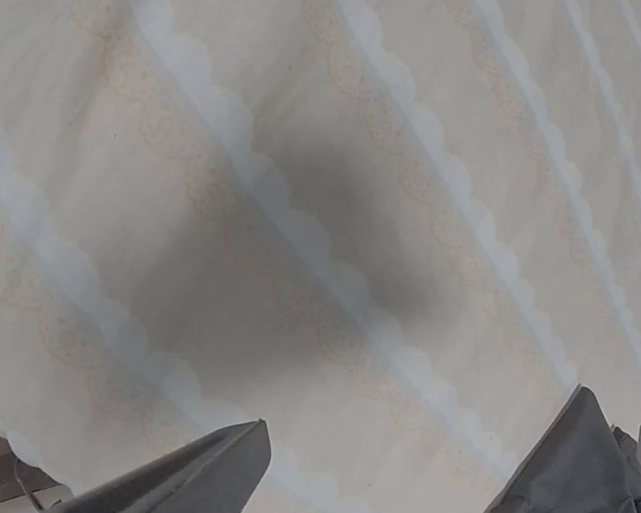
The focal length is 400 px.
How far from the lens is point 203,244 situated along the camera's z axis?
0.509 ft

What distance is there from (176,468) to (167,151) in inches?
4.21

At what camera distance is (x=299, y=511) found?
0.596 feet

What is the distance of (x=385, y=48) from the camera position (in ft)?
0.551

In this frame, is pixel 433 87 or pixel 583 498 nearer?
pixel 433 87

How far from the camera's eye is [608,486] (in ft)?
0.828

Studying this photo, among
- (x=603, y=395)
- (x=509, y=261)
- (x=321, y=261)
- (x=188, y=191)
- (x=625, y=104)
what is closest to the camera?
(x=188, y=191)

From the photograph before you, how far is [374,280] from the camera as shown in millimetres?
182

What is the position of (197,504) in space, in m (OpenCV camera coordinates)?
(-0.028, 0.050, 0.078)

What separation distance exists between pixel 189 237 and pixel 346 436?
4.47 inches

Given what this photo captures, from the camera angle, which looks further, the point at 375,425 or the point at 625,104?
the point at 625,104

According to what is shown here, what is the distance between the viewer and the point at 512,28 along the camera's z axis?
7.40 inches

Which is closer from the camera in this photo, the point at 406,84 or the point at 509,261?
the point at 406,84

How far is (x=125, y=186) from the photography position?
0.143m

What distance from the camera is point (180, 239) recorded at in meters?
0.152

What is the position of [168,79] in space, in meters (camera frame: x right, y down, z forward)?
(-0.058, -0.062, 0.142)

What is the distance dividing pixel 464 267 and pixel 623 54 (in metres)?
0.220

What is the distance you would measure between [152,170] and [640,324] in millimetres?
363

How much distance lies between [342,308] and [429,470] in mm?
112

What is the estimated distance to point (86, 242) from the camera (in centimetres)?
14.2

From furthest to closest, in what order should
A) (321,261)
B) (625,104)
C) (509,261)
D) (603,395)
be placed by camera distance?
(603,395) > (625,104) > (509,261) > (321,261)

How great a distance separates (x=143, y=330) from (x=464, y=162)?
0.160 m

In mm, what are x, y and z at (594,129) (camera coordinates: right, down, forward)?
(179, -87, 219)
